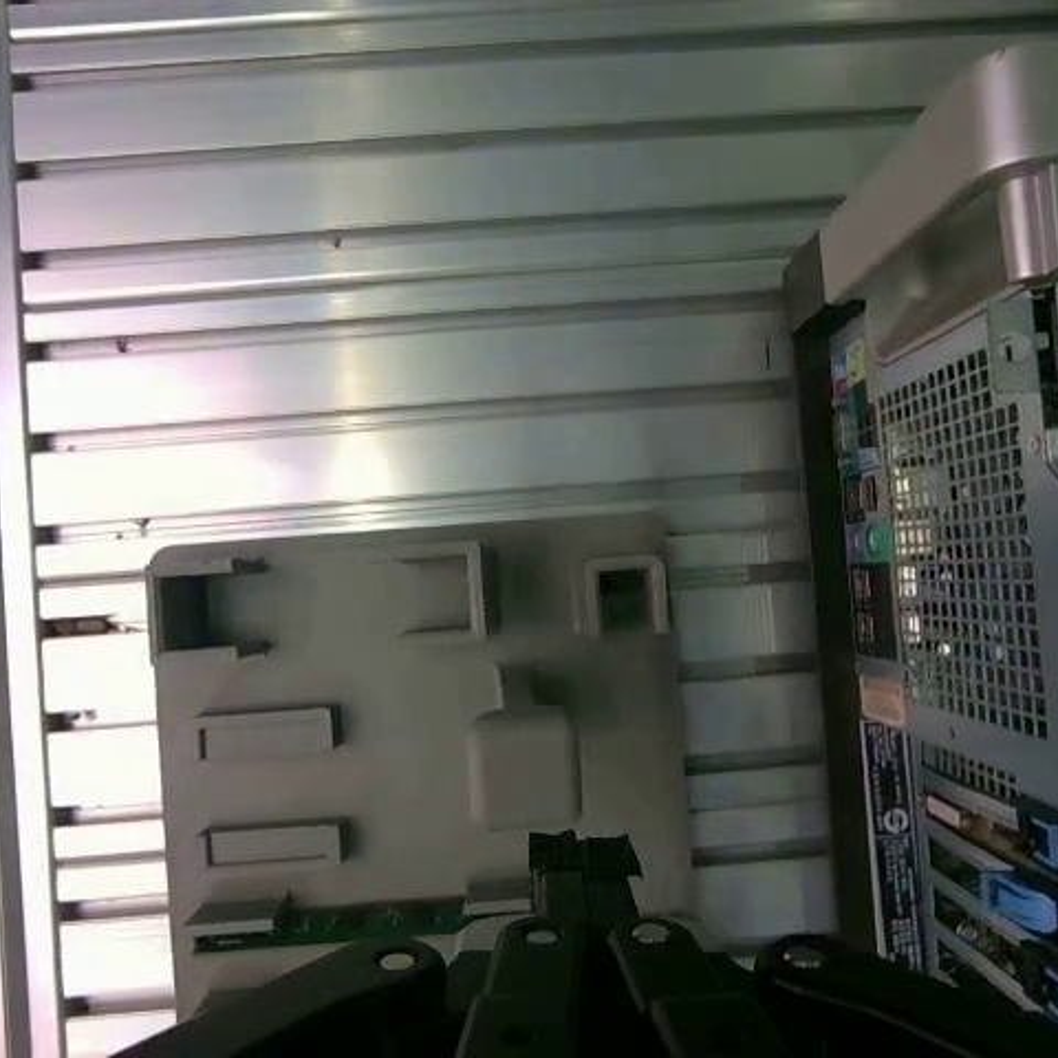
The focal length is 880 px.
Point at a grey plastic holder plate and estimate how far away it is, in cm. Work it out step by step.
Location: (389, 704)
Edges: (163, 782), (682, 745)
Size in the image = √((682 - 163)² + (782 - 745)²) = 520 px
Physical size ≈ 21.7 cm
Distance from the camera = focal length × physical size / size in the image = 880 × 21.7 / 520 = 36.7 cm
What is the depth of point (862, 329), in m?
0.330
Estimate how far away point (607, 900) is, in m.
0.136
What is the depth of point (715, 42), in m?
0.382
